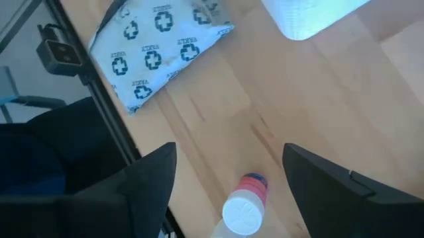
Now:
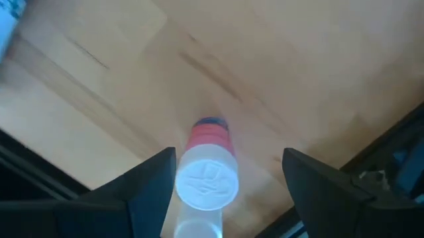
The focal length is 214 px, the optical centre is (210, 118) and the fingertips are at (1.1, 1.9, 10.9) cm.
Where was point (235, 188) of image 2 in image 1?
[258, 225]
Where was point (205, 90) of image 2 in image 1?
[258, 154]
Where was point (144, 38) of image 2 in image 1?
[232, 110]
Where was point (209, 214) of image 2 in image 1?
[236, 235]
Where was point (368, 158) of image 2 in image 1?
out of view
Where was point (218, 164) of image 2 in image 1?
[252, 206]
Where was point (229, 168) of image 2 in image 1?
[258, 211]
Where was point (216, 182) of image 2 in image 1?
[248, 216]
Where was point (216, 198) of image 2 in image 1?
[245, 227]
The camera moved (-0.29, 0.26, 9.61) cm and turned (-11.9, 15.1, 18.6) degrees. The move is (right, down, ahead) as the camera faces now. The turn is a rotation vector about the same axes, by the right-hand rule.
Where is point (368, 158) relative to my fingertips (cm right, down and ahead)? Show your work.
Same point in image 1: out of view, so can't triangulate
Depth by eye ≈ 18.3 cm
Right of the camera ≈ 13.7 cm
Down from the camera ≈ 3.5 cm
Offset = (right, down, depth) − fingertips = (13.7, 3.5, 18.3) − (1.1, 1.9, 10.9) = (12.6, 1.6, 7.4) cm
Would closing now pinch that exact spot? no
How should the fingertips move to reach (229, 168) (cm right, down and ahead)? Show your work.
Same point in image 1: (258, 211)
Lens distortion: small, but the shift is too small to rely on once the turn is undone
Depth by eye ≈ 12.8 cm
Right of the camera = (x − centre x) × depth / focal length = (229 − 210) × 12.8 / 214 = 1.1 cm
Down from the camera = (y − centre y) × depth / focal length = (168 − 118) × 12.8 / 214 = 3.0 cm
Offset = (right, down, depth) − fingertips = (1.1, 3.0, 12.8) − (1.1, 1.9, 10.9) = (0.0, 1.1, 1.9) cm
Would closing now pinch that exact spot? maybe
